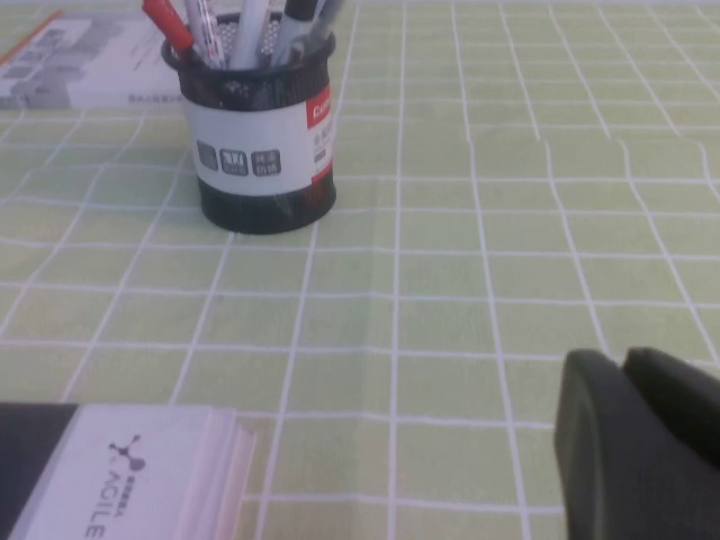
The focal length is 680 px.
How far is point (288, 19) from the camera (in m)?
0.336
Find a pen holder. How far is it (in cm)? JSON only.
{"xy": [259, 123], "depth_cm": 34.4}
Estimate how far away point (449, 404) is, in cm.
28.6
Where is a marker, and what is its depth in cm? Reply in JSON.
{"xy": [296, 23], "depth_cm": 33.5}
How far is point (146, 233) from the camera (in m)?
0.391
